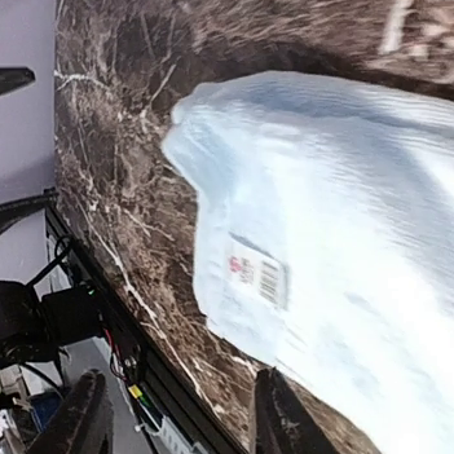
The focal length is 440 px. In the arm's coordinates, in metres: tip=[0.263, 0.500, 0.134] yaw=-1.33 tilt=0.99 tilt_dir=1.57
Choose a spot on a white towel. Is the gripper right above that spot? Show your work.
White towel: pixel (400, 247)
Spot straight below the gripper: (410, 264)
Offset right in the image ~ -0.006 m
Offset up in the image ~ 0.005 m
Image right, in the arm's axes = (cos(yaw), sin(yaw)) = (cos(-1.33), sin(-1.33)) = (0.238, -0.971)
Image up, in the arm's axes = (-sin(yaw), cos(yaw)) = (0.971, 0.238)
Move = offset right * image right + offset up * image up = -0.006 * (0.238, -0.971) + 0.005 * (0.971, 0.238) = (0.003, 0.007) m
Goal = tip + move = (0.263, 0.500) + (0.003, 0.007) = (0.266, 0.507) m
Distance to move = sqrt(0.003**2 + 0.007**2) = 0.008 m
Lined up (within 0.02 m)? 0.008 < 0.02, so yes
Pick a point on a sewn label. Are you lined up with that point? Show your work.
Sewn label: pixel (252, 268)
Spot straight below the gripper: (410, 264)
Offset right in the image ~ -0.090 m
Offset up in the image ~ -0.038 m
Image right, in the arm's axes = (cos(yaw), sin(yaw)) = (cos(-1.33), sin(-1.33)) = (0.238, -0.971)
Image up, in the arm's axes = (-sin(yaw), cos(yaw)) = (0.971, 0.238)
Move = offset right * image right + offset up * image up = -0.090 * (0.238, -0.971) + (-0.038) * (0.971, 0.238) = (-0.058, 0.078) m
Goal = tip + move = (0.263, 0.500) + (-0.058, 0.078) = (0.205, 0.578) m
Distance to move = sqrt((-0.058)**2 + 0.078**2) = 0.097 m
Lined up (within 0.02 m)? 0.097 >= 0.02, so no
